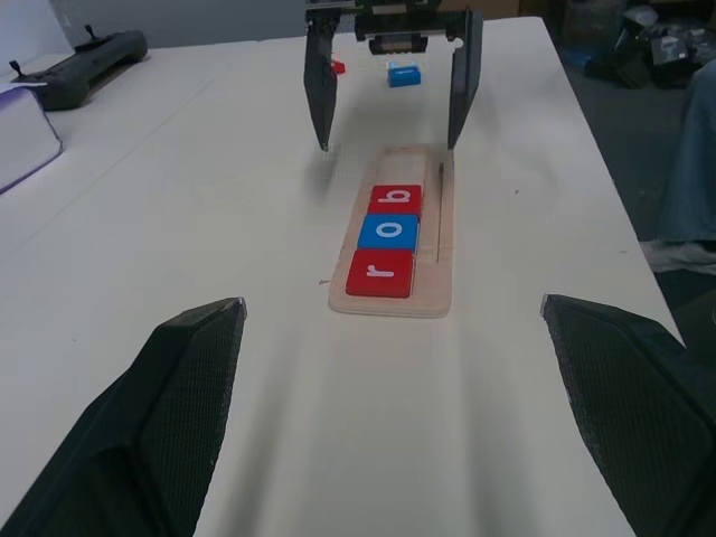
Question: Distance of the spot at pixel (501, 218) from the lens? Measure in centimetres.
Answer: approximately 25.5 centimetres

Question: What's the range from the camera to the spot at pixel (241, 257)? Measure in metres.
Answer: approximately 0.254 metres

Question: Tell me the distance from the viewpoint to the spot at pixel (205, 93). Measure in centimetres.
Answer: approximately 47.7 centimetres

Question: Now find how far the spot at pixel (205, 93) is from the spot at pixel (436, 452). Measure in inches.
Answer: approximately 17.9 inches

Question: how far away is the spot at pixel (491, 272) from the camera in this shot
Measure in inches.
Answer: approximately 8.8 inches

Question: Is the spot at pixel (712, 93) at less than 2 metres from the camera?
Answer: yes

